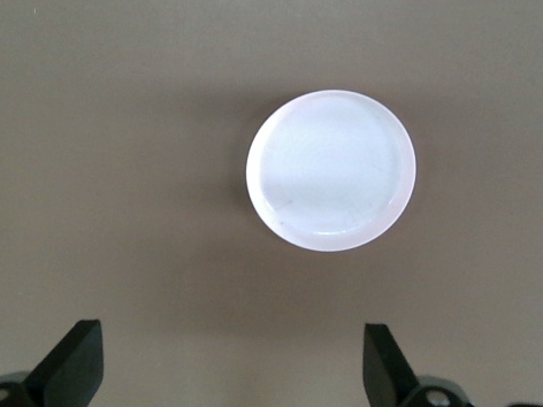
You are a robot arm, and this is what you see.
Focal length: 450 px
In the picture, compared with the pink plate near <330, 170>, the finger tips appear lower.
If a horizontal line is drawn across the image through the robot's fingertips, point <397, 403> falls below it.
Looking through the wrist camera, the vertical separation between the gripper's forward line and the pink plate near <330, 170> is 0.021 m up.
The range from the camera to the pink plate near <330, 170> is 0.506 m.
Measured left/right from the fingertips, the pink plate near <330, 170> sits 0.087 m right.
